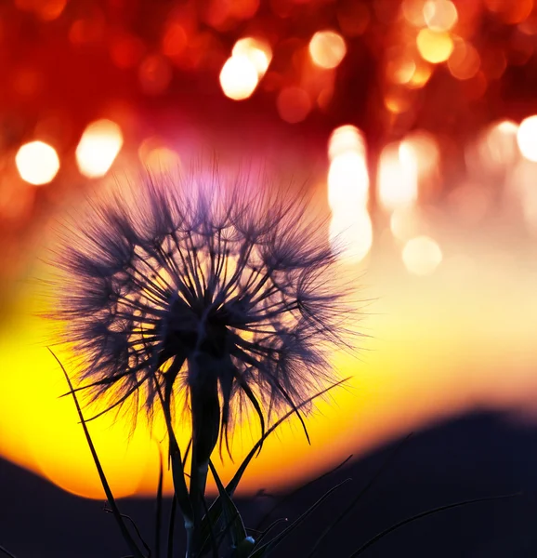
Q1. Edge to edge, how wide is the dandelion seed at (201, 301)?
Options: 4.5 in | 1.8 in | 1.1 in | 2.8 in
A1. 2.8 in

